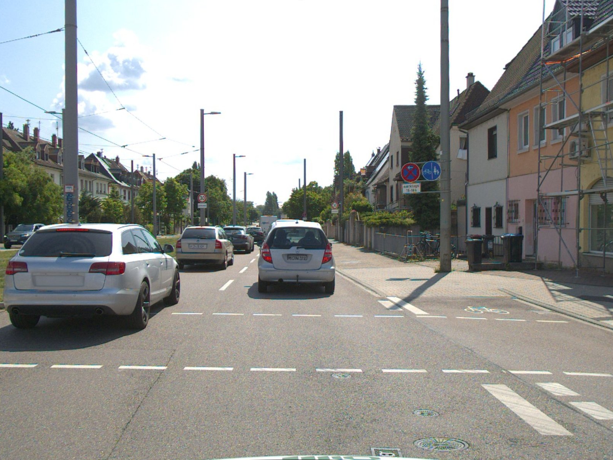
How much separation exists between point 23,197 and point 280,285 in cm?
4913

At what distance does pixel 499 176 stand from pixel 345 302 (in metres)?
17.1

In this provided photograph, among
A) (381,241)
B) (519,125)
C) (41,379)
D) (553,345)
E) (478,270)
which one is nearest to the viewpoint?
(41,379)

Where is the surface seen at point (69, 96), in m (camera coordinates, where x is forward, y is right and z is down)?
(16.07, -6.19, -3.34)

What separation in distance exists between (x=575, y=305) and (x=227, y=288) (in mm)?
7693

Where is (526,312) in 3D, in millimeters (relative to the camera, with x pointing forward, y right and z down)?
(11642, 4119, 1470)

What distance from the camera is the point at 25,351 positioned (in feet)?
24.5

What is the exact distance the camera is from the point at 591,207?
19.4m

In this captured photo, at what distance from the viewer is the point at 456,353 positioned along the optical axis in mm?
7675

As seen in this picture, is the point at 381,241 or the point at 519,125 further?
the point at 381,241

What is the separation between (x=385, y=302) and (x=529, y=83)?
15.0 meters

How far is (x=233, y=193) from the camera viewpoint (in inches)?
2633

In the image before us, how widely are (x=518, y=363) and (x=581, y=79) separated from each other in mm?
15236

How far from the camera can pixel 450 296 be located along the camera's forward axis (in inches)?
547

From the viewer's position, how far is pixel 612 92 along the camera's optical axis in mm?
18125

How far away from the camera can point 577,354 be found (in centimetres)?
785

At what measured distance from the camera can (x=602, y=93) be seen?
60.4 feet

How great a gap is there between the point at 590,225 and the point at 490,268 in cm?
333

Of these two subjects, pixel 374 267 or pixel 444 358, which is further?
pixel 374 267

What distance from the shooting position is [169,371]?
22.2ft

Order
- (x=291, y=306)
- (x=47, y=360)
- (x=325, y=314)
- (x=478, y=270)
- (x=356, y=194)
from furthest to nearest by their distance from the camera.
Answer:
(x=356, y=194) → (x=478, y=270) → (x=291, y=306) → (x=325, y=314) → (x=47, y=360)

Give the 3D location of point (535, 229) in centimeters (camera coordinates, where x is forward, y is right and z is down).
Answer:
(2381, 875, -3)

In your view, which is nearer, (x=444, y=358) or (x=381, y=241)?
(x=444, y=358)
